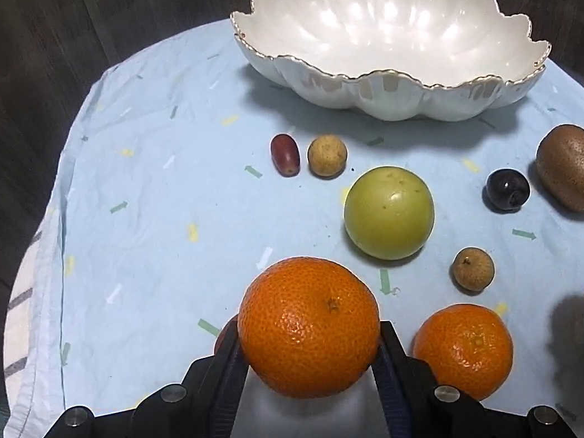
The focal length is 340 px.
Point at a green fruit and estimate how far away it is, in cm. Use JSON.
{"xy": [389, 207], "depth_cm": 15.6}
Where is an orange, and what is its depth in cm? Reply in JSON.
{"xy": [308, 327], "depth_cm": 9.1}
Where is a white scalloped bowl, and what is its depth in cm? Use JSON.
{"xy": [389, 46], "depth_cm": 31.5}
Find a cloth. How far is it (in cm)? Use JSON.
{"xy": [172, 207], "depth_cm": 21.6}
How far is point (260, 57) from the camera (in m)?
0.212
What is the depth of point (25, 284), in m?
0.193
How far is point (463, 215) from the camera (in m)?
0.195
